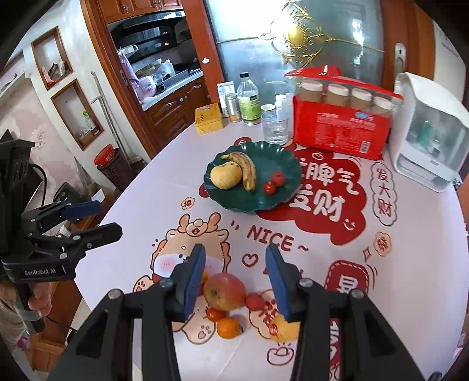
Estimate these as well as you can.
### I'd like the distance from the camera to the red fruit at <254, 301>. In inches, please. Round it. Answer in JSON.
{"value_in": 10}

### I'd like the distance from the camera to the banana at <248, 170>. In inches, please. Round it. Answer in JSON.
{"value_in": 16}

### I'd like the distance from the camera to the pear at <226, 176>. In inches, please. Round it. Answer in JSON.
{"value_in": 16}

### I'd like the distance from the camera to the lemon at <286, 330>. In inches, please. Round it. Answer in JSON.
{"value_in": 8}

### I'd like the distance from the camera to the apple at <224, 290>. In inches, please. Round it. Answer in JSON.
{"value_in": 10}

